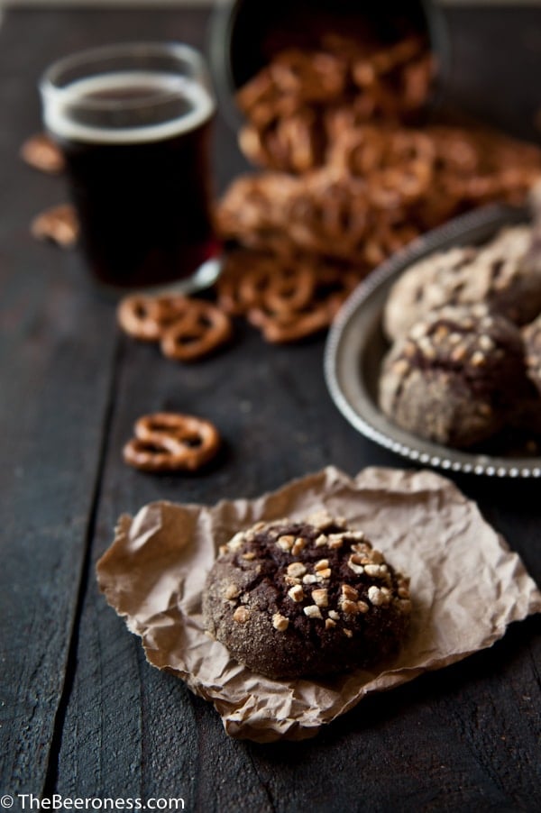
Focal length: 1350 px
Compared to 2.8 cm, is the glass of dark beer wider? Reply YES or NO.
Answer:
YES
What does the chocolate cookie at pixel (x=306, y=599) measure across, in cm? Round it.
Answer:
Somewhere near 7 cm.
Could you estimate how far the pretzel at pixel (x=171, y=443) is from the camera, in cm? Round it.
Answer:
Maybe 56 cm.
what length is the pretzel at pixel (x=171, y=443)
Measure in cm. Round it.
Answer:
It's about 4 cm long.
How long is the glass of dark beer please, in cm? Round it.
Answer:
It measures roughly 11 cm.
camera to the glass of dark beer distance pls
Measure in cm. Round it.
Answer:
60 cm, roughly.
